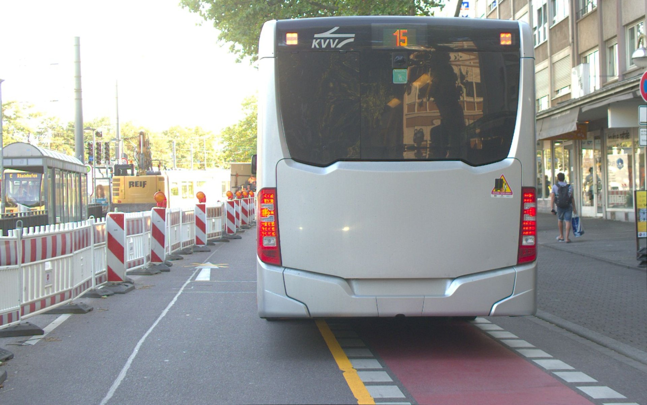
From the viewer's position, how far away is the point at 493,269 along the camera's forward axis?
9899mm

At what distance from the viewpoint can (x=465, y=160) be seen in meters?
9.94

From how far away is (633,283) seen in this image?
17.9 metres

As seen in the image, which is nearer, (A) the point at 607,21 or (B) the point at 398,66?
(B) the point at 398,66

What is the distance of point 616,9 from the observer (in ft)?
122

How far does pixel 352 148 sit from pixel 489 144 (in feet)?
3.85

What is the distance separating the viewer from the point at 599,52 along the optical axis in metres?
39.8

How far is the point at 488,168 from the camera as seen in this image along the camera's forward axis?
32.7 feet

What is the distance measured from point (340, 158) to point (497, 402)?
8.56 feet

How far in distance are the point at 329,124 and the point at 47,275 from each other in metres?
4.63

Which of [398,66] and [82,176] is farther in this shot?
[82,176]

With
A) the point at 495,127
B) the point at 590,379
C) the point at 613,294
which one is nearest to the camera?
the point at 590,379

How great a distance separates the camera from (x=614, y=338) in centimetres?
1177

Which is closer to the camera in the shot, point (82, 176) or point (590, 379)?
point (590, 379)

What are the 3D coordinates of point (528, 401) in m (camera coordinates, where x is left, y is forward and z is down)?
(-1.50, 8.37, 1.46)

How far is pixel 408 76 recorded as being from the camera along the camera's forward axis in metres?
9.87

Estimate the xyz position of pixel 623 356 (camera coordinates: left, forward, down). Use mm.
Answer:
(-2809, 10722, 1455)

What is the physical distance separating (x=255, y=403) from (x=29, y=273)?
4752mm

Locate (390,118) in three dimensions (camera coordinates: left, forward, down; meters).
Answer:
(-0.59, 9.87, -0.67)

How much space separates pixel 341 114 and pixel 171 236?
12.4 metres

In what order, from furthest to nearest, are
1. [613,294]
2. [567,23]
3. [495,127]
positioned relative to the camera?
[567,23], [613,294], [495,127]

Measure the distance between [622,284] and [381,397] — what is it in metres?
10.1

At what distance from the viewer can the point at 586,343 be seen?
11660 mm
